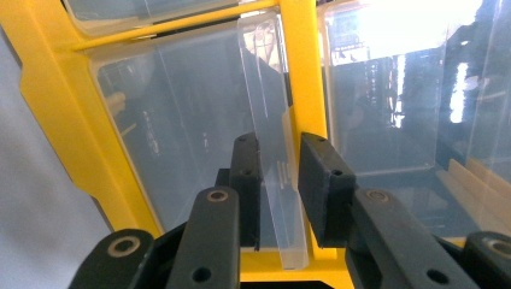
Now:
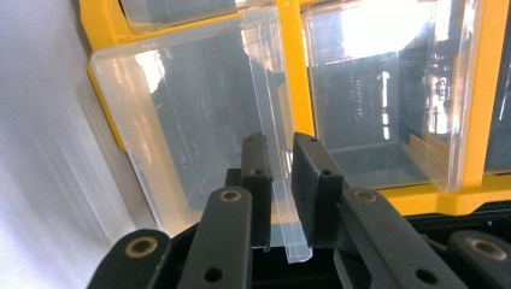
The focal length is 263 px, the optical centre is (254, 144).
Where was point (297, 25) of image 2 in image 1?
[307, 26]
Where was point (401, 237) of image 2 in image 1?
on the gripper
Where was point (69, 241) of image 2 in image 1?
out of view
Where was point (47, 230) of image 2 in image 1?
out of view
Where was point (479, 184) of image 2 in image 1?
out of view
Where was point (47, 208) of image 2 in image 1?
out of view
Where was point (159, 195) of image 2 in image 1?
hidden
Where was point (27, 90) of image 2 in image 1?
out of view
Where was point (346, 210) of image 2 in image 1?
on the gripper
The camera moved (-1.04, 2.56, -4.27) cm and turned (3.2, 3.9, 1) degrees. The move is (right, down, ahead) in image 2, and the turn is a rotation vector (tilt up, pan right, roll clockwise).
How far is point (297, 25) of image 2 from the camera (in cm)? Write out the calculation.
Same point in image 1: (307, 26)
Lens distortion: small
Corrected for the turn = (307, 26) rotated by (-3.2, -3.9, -1) degrees = (286, 44)
Parallax in y = 44 - 25 = 19 px
Pixels from centre = 44 - 144 = -100 px
Depth = (focal length × move down - pixels from centre × move ahead) / parallax = (263 × 2.56 - (-100) × (-4.27)) / 19 = (673.28 - 427) / 19 = 246.28 / 19 = 13.0 cm
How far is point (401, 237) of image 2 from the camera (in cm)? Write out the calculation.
Same point in image 1: it moves with the camera, so can't triangulate
Depth ≈ 6.0 cm
